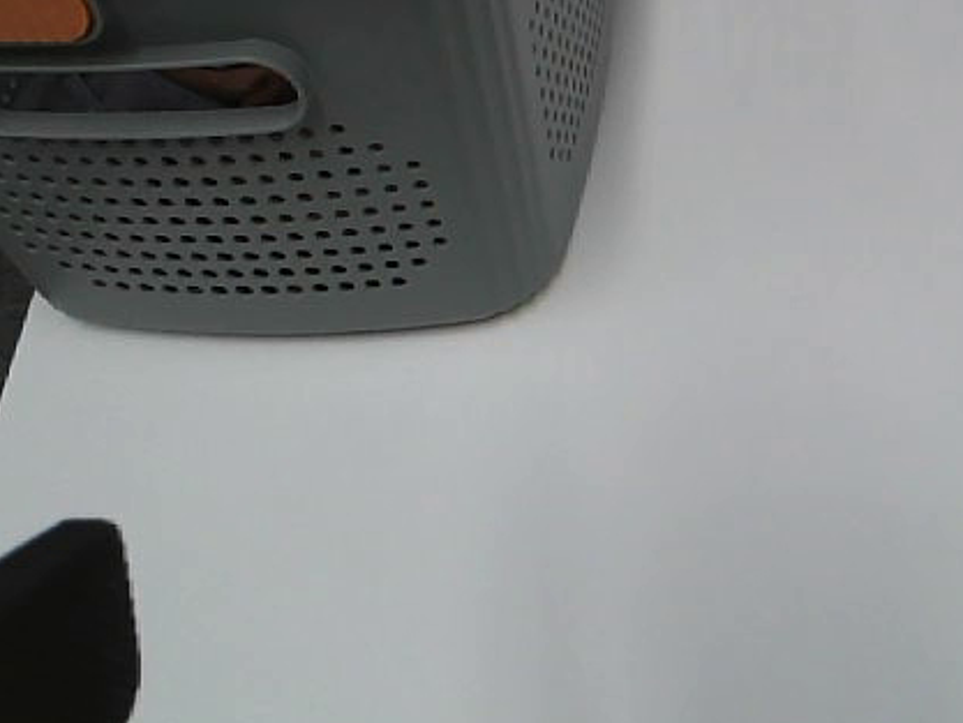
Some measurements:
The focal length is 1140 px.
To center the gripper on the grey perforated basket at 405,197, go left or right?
left
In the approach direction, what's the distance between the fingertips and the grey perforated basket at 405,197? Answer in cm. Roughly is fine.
29
